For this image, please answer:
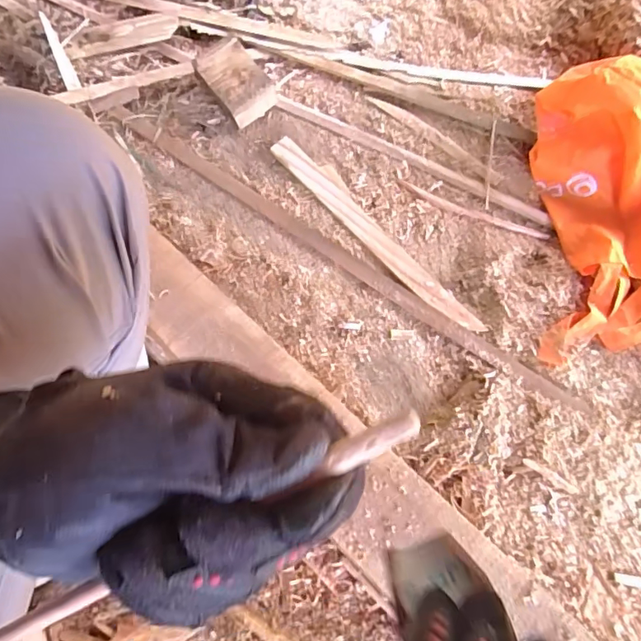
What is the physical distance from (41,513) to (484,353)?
0.629 meters

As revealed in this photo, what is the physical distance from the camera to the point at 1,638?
0.229m

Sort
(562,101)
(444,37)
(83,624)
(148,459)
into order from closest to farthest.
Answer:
(148,459), (83,624), (562,101), (444,37)

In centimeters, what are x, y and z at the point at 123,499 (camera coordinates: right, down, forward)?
(-6.6, 6.0, 17.0)

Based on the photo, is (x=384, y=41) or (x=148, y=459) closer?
(x=148, y=459)

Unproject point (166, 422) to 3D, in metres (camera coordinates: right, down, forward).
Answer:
(-0.052, 0.034, 0.171)

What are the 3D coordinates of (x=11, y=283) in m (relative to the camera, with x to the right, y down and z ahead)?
(-0.171, -0.020, 0.282)

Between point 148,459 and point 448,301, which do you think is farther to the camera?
point 448,301

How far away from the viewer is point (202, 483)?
17.2 centimetres

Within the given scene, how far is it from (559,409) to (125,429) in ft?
2.101

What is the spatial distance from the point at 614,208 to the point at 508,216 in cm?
14.7

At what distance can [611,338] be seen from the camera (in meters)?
0.711

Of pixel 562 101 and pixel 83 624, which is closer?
pixel 83 624

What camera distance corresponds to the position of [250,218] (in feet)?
2.535

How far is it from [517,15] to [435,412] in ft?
2.193

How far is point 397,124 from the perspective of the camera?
0.839m

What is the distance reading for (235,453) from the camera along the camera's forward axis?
174mm

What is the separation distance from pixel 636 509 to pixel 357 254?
0.497 metres

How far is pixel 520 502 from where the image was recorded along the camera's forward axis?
0.648 m

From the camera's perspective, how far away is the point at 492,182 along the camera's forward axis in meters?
0.809

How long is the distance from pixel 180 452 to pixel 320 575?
50.1 centimetres

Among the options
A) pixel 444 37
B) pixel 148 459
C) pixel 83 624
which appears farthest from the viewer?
pixel 444 37

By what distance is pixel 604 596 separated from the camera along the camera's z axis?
600mm
